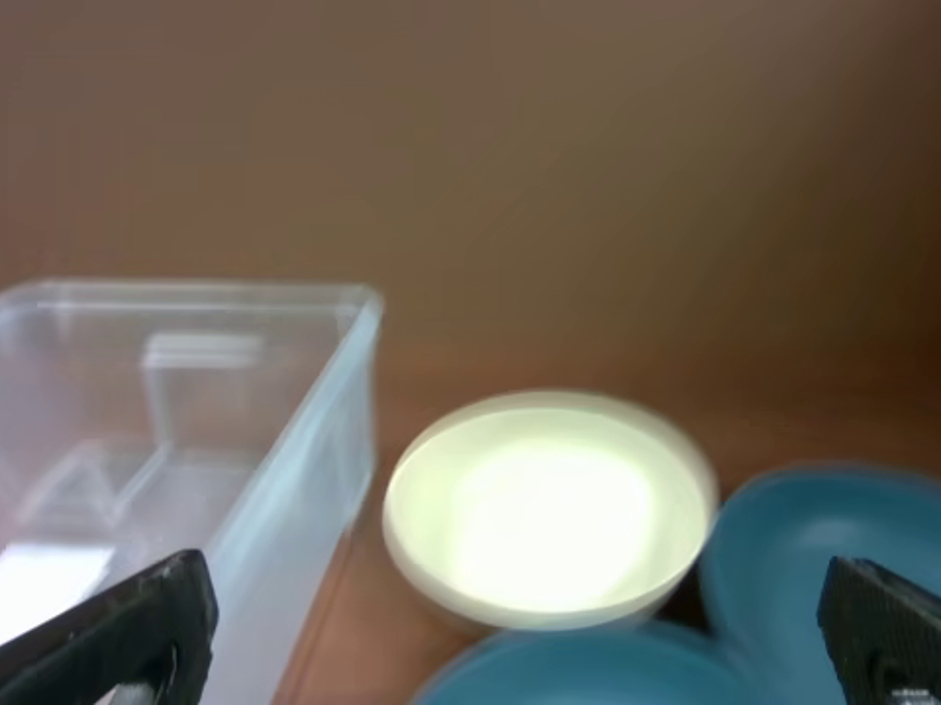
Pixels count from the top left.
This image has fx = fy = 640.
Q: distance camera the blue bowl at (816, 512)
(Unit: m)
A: Approx. 0.419 m.
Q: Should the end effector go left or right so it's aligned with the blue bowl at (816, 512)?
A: Right.
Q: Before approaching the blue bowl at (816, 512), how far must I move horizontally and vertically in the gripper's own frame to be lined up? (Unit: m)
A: Right by 0.185 m and down by 0.200 m.
